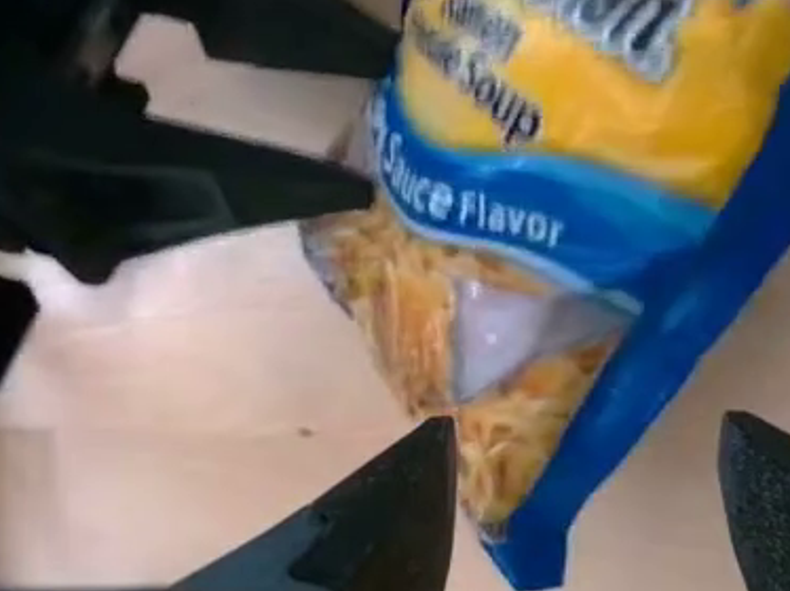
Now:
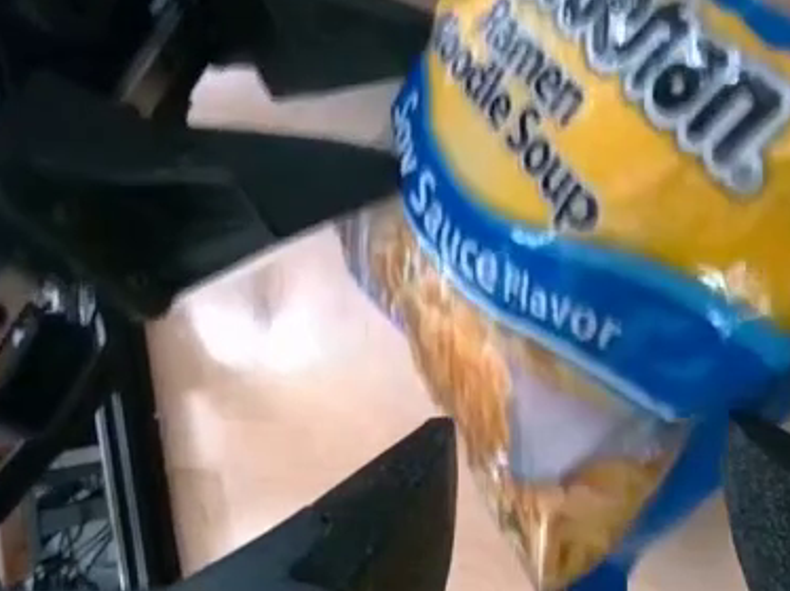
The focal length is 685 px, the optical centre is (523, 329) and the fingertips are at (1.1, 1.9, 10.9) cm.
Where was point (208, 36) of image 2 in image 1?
out of view
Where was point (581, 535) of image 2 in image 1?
[519, 447]
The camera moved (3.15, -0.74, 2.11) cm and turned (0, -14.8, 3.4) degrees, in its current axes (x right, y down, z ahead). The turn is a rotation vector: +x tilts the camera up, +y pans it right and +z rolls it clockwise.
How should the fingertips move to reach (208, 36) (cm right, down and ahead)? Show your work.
In image 1: out of view, so can't triangulate
Depth ≈ 21.0 cm
Right of the camera ≈ -9.8 cm
Down from the camera ≈ -9.1 cm
Offset = (right, down, depth) − fingertips = (-9.8, -9.1, 21.0) − (1.1, 1.9, 10.9) = (-10.9, -11.0, 10.1) cm
Would closing now pinch that exact spot? no
